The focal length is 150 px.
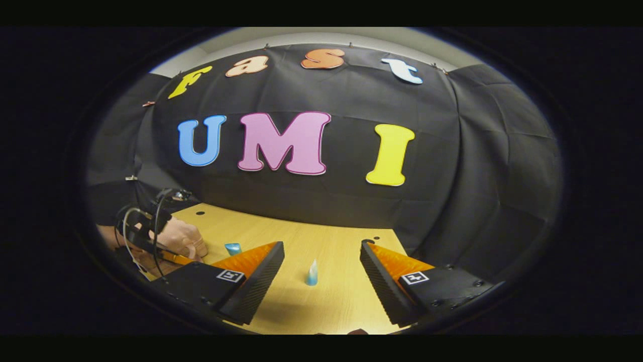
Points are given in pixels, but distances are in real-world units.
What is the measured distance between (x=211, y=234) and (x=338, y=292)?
56.4 centimetres

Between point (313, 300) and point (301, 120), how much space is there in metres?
0.66

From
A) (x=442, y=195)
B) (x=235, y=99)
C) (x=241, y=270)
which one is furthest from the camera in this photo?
(x=442, y=195)

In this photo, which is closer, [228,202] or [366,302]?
[366,302]

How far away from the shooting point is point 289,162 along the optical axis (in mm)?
582

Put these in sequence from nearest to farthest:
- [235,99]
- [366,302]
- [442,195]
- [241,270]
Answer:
[241,270], [366,302], [235,99], [442,195]

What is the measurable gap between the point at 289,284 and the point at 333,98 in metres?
0.72

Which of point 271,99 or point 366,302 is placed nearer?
point 366,302

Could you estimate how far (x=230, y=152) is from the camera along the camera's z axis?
566 mm

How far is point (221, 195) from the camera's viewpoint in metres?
0.67

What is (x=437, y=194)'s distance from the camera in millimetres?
600

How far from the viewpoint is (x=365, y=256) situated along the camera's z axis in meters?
0.13

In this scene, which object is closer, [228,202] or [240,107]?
[240,107]

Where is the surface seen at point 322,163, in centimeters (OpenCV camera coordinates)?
(0.3, -13.1, 58.0)

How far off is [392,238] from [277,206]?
1.806 ft

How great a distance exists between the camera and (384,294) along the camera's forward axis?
7.1 centimetres

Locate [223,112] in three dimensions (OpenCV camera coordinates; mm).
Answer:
(-464, -429, 486)

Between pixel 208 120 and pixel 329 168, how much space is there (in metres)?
0.68

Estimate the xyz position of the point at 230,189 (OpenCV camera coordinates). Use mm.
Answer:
(-452, -21, 648)

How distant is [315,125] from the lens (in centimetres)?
52.0

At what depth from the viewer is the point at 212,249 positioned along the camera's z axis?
1.309 ft

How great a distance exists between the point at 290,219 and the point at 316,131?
451mm

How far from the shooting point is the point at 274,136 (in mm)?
538
